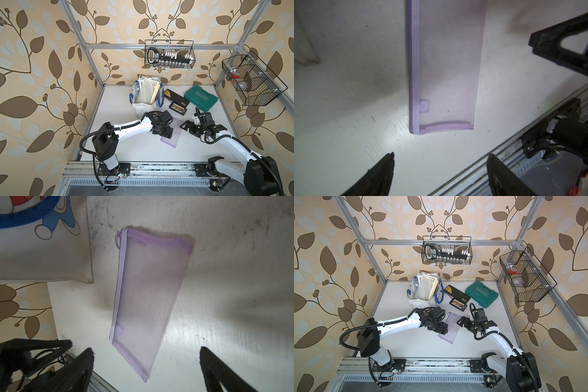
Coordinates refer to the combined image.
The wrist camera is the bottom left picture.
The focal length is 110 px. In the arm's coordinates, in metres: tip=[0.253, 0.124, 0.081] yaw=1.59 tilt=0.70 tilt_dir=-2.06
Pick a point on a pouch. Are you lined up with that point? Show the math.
Pouch: at (146, 297)
Going straight down, the gripper lands at: (176, 324)
Error right in the picture: about -0.051 m
Error up in the picture: about 0.030 m
Picture right, in the arm's axes = (cos(yaw), sin(yaw)) = (cos(1.59), sin(1.59)) = (-0.019, 1.000)
Picture up, in the arm's axes = (-sin(yaw), cos(yaw)) = (-1.000, -0.019)
Move = error right * picture right + error up * picture up = -0.051 * (-0.019, 1.000) + 0.030 * (-1.000, -0.019) = (-0.029, -0.052) m
New position = tip + move = (0.253, 0.124) + (-0.029, -0.052) = (0.224, 0.072) m
Length of the move = sqrt((-0.029)^2 + (-0.052)^2) = 0.060 m
Lined up (within 0.02 m)? 0.060 >= 0.02, so no
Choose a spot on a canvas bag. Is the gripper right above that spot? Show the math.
Canvas bag: at (35, 260)
Going straight down, the gripper lands at: (176, 324)
Error right in the picture: about -0.240 m
Error up in the picture: about 0.088 m
Picture right, in the arm's axes = (cos(yaw), sin(yaw)) = (cos(1.59), sin(1.59)) = (-0.019, 1.000)
Picture up, in the arm's axes = (-sin(yaw), cos(yaw)) = (-1.000, -0.019)
Move = error right * picture right + error up * picture up = -0.240 * (-0.019, 1.000) + 0.088 * (-1.000, -0.019) = (-0.083, -0.242) m
New position = tip + move = (0.253, 0.124) + (-0.083, -0.242) = (0.170, -0.118) m
Length of the move = sqrt((-0.083)^2 + (-0.242)^2) = 0.256 m
Lined up (within 0.02 m)? 0.256 >= 0.02, so no
